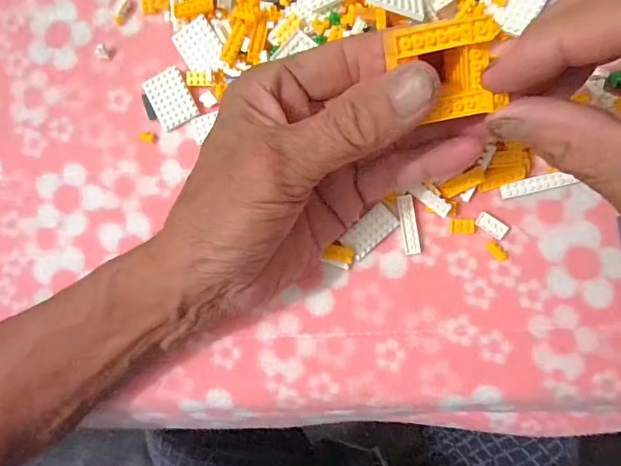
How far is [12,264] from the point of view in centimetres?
26.3

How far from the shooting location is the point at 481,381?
0.226 meters

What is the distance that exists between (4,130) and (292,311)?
216 mm

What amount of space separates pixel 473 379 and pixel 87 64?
0.969ft

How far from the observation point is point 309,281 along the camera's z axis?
0.239m

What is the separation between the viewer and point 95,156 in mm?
264

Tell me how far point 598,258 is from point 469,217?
6.8cm

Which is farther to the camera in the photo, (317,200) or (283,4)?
(283,4)

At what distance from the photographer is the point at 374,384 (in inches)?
9.09

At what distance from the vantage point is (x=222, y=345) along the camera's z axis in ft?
0.795

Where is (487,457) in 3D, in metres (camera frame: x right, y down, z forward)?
(0.161, 0.204, 0.389)

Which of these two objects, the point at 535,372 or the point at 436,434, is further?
the point at 436,434

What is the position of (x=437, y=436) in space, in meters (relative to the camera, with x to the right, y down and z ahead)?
(0.123, 0.197, 0.416)

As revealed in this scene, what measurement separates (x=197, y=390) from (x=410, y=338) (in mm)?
123

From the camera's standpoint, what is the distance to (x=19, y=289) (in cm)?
26.2

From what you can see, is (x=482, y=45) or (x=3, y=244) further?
(x=3, y=244)

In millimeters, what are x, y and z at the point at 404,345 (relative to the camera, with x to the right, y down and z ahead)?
(51, 61, 231)

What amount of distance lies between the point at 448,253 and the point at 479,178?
0.043 meters

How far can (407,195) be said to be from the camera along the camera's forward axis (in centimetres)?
23.4

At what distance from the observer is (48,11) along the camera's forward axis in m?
0.278

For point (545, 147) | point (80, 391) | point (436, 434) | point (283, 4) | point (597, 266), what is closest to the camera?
point (545, 147)

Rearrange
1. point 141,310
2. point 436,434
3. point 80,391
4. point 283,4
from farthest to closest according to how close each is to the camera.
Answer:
1. point 436,434
2. point 283,4
3. point 80,391
4. point 141,310

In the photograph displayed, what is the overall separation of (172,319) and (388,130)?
11.9cm
